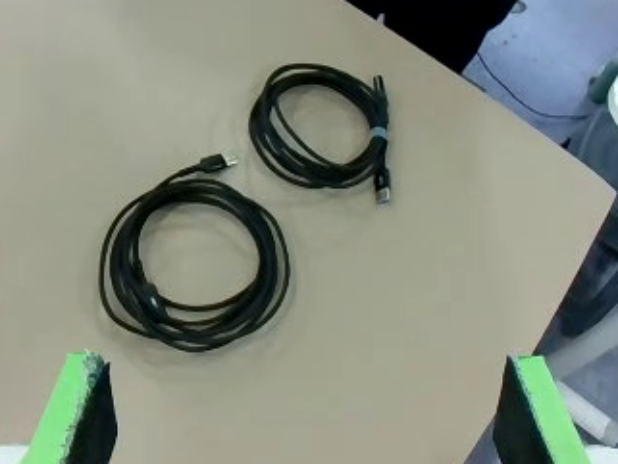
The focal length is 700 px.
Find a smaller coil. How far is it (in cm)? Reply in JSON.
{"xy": [376, 143], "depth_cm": 63.4}
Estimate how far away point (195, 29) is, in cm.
69.8
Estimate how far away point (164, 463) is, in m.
0.491
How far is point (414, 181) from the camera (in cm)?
64.1
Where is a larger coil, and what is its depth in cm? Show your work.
Position in the image: (122, 266)
Edge pixels: (112, 319), (270, 216)
Apparent size = √((270 - 112)² + (319 - 216)²) = 189 px
True size ≈ 15.7 cm
Depth = focal length × true size / apparent size = 700 × 15.7 / 189 = 58.1 cm
